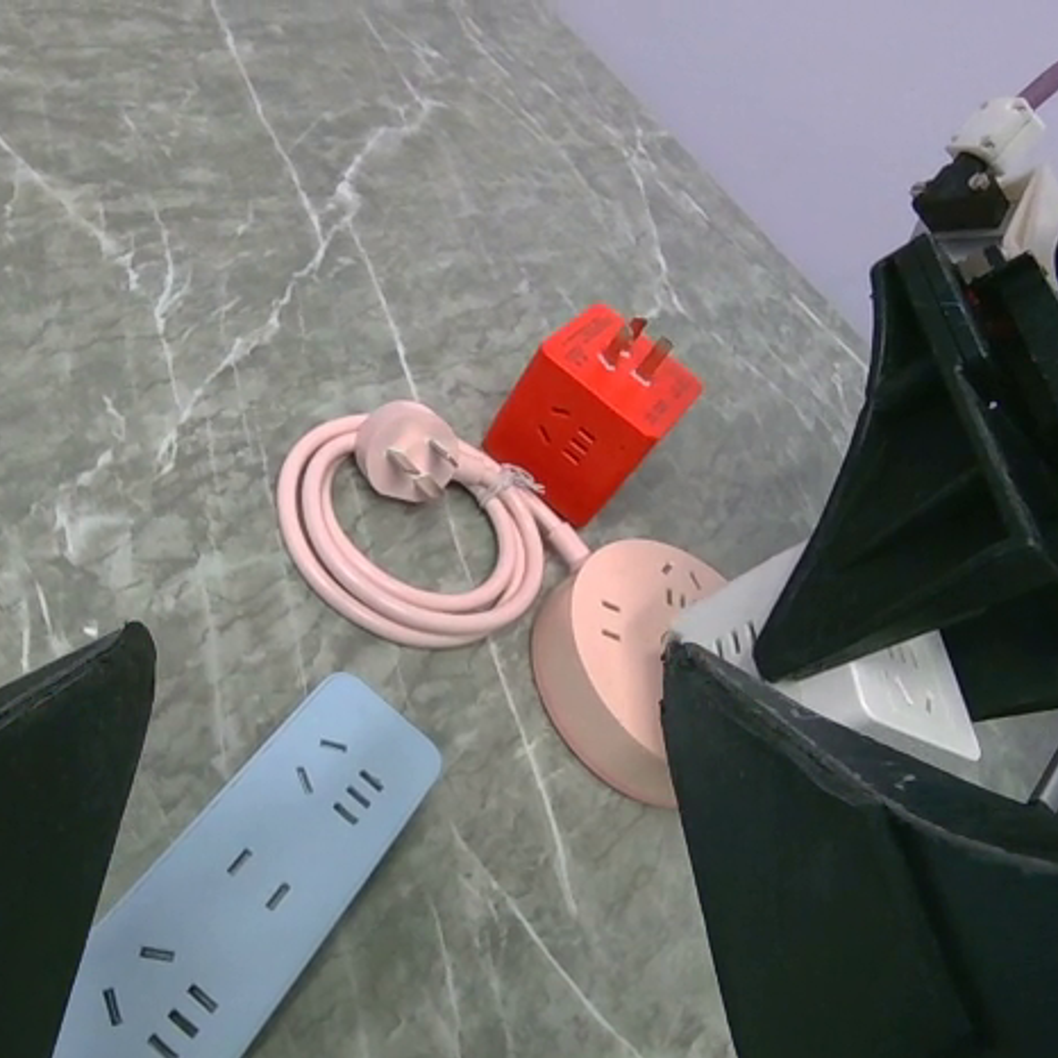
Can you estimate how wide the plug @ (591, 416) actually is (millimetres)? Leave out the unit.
78
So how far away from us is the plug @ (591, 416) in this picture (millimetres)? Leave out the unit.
347
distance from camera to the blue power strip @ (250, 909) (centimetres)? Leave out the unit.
21.3
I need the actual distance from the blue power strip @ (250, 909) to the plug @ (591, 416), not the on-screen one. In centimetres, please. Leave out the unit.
22.0
